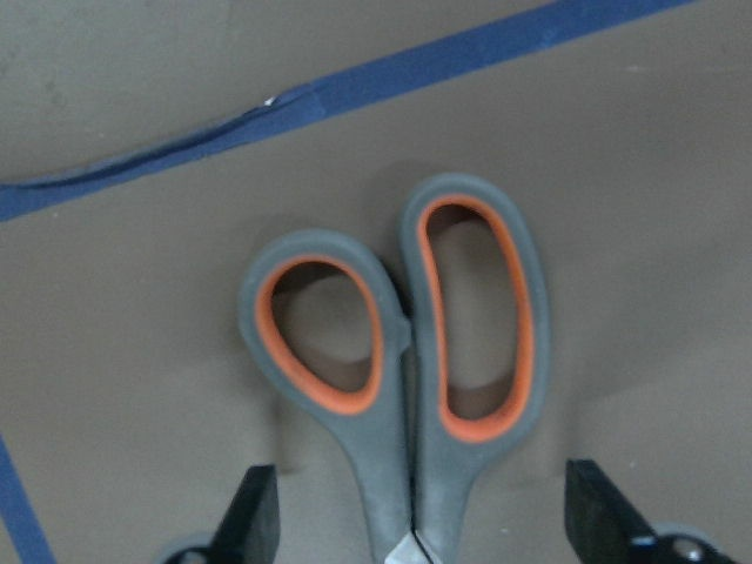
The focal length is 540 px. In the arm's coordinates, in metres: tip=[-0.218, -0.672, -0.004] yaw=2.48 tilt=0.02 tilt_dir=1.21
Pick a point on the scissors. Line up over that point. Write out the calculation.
Scissors: pixel (414, 496)
Going straight down, the gripper lands at: (419, 482)
Gap right in the picture: about -0.002 m
Gap up in the picture: about 0.002 m
Picture right, in the arm's axes = (cos(yaw), sin(yaw)) = (cos(2.48), sin(2.48)) = (-0.789, 0.614)
Picture up, in the arm's axes = (-sin(yaw), cos(yaw)) = (-0.614, -0.789)
Move = gap right * picture right + gap up * picture up = -0.002 * (-0.789, 0.614) + 0.002 * (-0.614, -0.789) = (0.000, -0.003) m
Target = tip + move = (-0.218, -0.672) + (0.000, -0.003) = (-0.218, -0.675) m
Length of the move = sqrt(0.000^2 + (-0.003)^2) = 0.003 m
Lined up before moving (within 0.02 m)? 0.003 < 0.02, so yes
